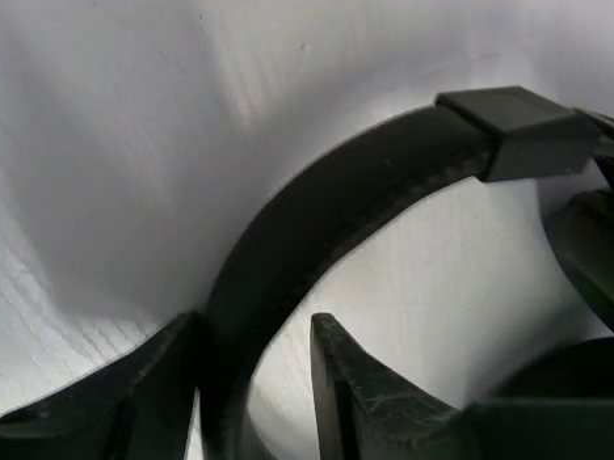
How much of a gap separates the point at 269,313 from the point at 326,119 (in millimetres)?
54

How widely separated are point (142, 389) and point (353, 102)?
88mm

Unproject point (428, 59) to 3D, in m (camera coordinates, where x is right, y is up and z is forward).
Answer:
(0.031, 0.044, 0.138)

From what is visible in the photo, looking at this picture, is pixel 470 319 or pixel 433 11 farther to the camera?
pixel 470 319

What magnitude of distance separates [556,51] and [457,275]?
0.238ft

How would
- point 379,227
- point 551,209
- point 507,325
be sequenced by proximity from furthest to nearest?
point 507,325 → point 551,209 → point 379,227

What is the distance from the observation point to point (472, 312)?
18.8 cm

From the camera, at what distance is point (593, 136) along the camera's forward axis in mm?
108

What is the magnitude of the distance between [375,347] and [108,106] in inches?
4.58

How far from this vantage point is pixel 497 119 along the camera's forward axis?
10.4 centimetres

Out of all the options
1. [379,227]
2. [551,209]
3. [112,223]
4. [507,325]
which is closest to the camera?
[379,227]

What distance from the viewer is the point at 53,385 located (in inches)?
5.53

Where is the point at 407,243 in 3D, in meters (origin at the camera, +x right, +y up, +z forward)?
(0.031, -0.004, 0.163)

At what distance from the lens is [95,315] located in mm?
136

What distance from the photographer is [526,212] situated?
17.5 cm

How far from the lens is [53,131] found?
4.45 inches

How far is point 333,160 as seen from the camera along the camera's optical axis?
11.3cm

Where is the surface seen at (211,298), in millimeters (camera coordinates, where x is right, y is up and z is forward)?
(-25, -18, 133)

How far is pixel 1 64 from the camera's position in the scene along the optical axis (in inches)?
4.10

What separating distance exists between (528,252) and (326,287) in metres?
0.07

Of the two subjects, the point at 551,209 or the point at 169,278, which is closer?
the point at 169,278

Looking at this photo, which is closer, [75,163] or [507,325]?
[75,163]

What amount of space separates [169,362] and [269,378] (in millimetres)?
67
